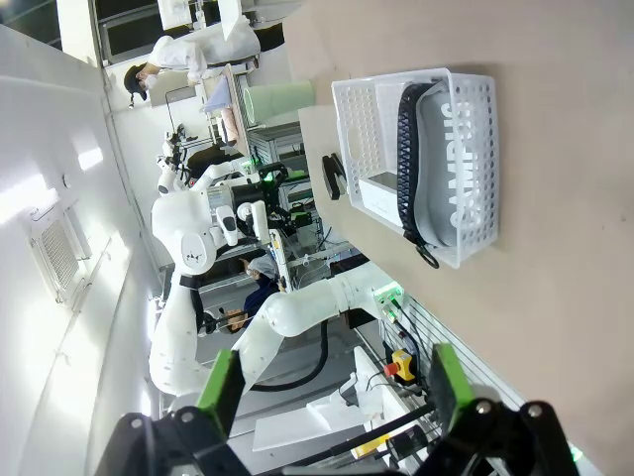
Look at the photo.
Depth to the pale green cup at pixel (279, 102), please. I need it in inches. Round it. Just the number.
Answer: 31
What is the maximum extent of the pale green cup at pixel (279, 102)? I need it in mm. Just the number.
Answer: 172
